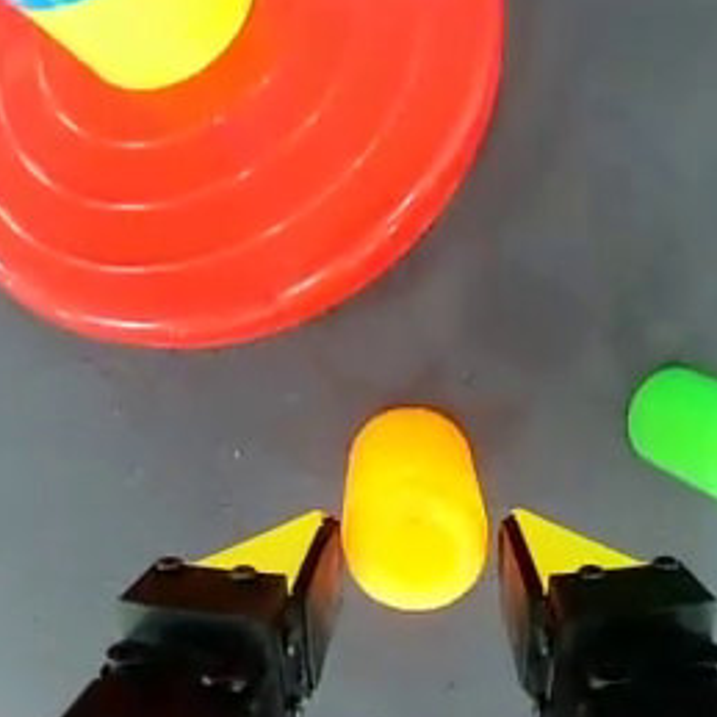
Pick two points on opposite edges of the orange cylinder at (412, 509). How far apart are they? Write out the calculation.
Physical size: about 2.7 cm
Edges: (344, 509), (485, 509)
Size in the image = 485 - 344 = 141 px
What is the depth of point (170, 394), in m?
0.15
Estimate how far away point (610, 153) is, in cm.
15.4
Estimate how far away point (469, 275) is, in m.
0.15
